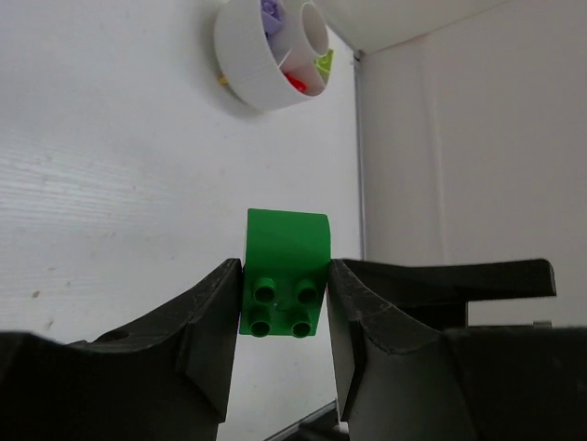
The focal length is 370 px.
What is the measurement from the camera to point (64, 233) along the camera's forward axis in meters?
0.307

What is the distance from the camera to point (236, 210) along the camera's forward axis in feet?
1.544

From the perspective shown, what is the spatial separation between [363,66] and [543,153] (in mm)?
442

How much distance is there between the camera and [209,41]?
46.0 centimetres

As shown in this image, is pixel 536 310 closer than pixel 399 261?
Yes

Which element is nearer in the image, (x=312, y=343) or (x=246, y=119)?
(x=246, y=119)

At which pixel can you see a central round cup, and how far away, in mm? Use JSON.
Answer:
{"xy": [313, 26], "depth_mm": 460}

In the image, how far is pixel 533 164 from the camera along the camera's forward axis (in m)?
0.648

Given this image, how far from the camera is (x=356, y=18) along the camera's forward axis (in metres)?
0.751

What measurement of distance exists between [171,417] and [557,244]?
724mm

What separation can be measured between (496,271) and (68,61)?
14.83 inches

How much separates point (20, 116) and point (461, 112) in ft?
2.380

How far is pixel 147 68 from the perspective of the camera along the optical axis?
38.6 cm

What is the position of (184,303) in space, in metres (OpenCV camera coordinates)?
(-0.029, 0.022, 0.095)

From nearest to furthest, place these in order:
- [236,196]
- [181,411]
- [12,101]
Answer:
[181,411]
[12,101]
[236,196]

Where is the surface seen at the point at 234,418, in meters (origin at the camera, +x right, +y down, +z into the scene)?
(-0.071, 0.240, 0.436)

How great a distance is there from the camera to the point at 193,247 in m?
0.413

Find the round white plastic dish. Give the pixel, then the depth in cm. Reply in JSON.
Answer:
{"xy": [243, 63], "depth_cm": 42.7}

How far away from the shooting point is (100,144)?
0.337m
